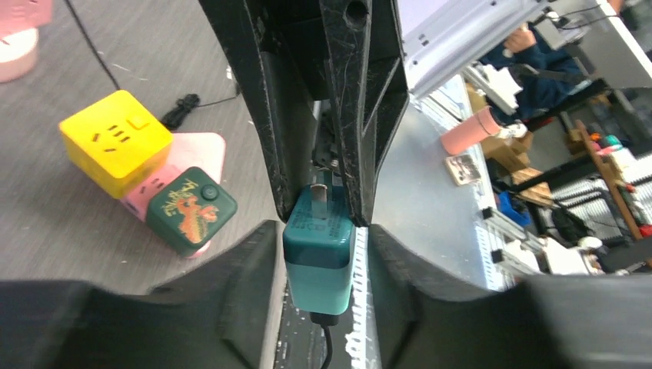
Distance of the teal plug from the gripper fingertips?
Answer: 0.023 m.
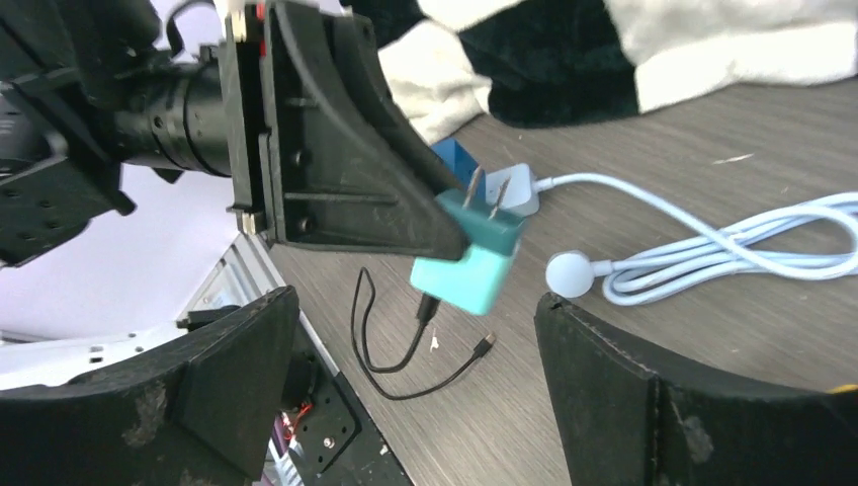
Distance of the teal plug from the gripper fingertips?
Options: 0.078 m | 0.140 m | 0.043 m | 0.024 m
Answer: 0.043 m
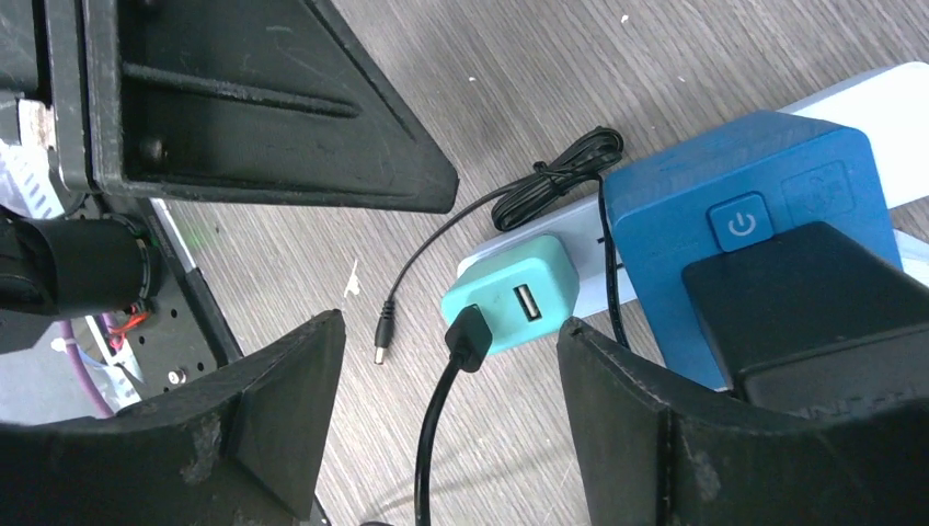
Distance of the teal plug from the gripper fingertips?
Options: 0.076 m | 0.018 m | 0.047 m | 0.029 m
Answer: 0.029 m
